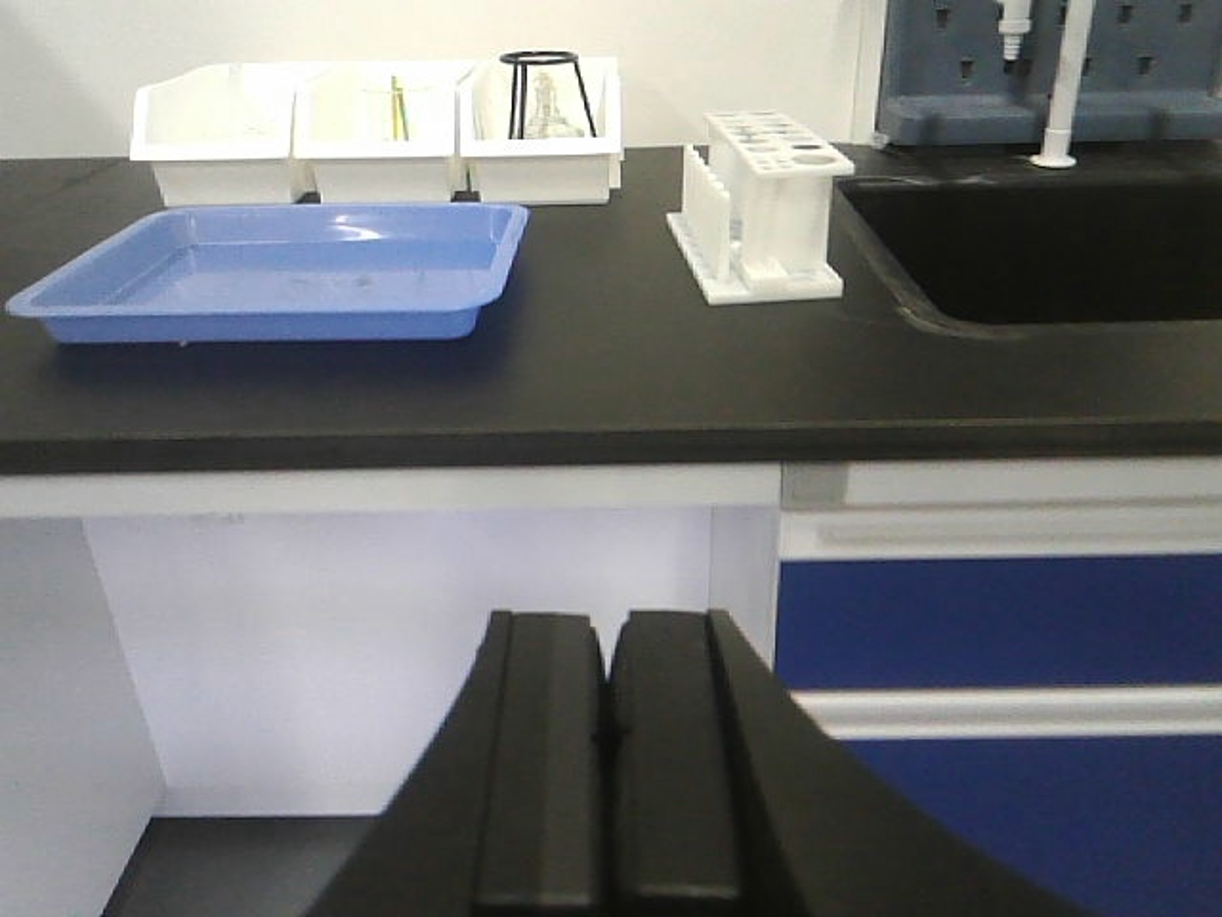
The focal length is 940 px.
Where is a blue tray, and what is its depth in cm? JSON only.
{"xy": [294, 272], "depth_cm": 78.1}
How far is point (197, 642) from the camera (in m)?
1.083
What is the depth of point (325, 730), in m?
1.142
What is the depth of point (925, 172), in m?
1.024
